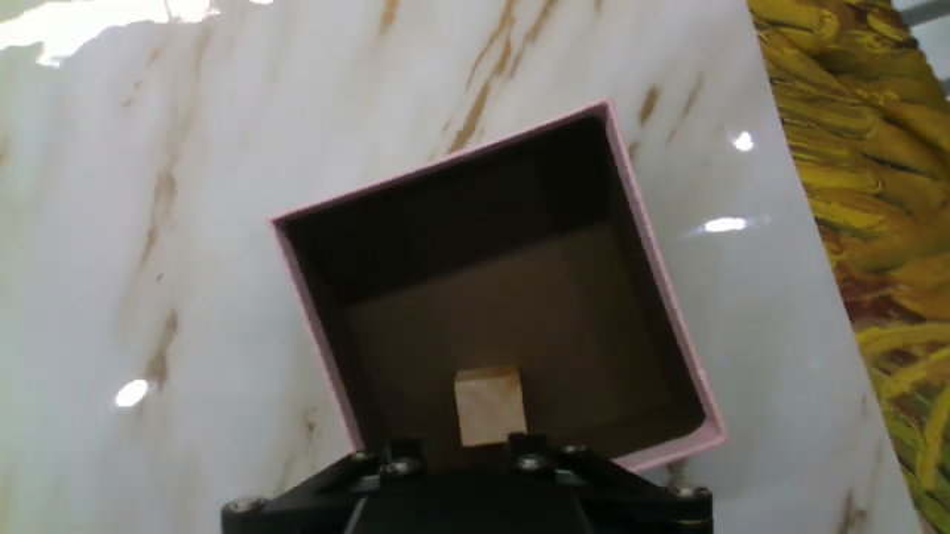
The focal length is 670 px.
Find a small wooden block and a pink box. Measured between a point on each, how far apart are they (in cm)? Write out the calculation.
Small wooden block: at (490, 402), depth ≈ 30.6 cm
Pink box: at (480, 264), depth ≈ 33.5 cm
Offset across the image ≈ 6.3 cm
Depth offset = 33.5 - 30.6 = 2.9 cm
Straight-line distance = sqrt(offset across the image^2 + depth offset^2) = sqrt(6.3^2 + 2.9^2) = 6.9 cm
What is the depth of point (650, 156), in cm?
33.5
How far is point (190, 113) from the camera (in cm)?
33.5
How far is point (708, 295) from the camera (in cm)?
33.7
